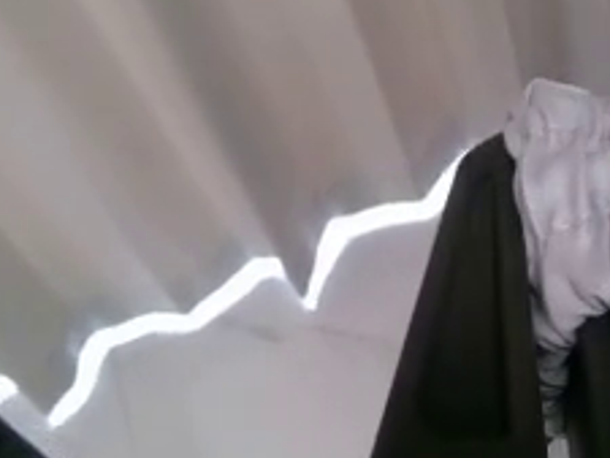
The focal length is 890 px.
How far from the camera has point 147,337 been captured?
1.422m

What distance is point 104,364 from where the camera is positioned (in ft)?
4.635

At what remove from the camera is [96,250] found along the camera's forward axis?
4.275 feet

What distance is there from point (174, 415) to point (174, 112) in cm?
43.7

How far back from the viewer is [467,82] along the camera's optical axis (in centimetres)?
128.2

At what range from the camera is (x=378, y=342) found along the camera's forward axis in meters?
1.286

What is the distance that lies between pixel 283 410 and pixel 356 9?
559 millimetres

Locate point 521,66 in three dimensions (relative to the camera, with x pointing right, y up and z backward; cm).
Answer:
(32.5, 24.2, -127.5)

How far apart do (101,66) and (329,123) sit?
0.321 m

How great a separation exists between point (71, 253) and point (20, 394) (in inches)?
9.00

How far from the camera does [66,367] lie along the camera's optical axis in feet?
4.547

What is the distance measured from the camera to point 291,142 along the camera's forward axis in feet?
4.190

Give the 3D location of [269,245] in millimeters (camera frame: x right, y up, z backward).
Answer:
(-46, -24, -1362)

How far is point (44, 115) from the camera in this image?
3.737ft

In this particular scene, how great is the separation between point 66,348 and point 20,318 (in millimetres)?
98

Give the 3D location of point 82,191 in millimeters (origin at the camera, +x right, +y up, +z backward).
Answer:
(-285, 51, -1230)

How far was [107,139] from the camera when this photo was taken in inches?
46.76

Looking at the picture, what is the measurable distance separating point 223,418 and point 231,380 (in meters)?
0.060
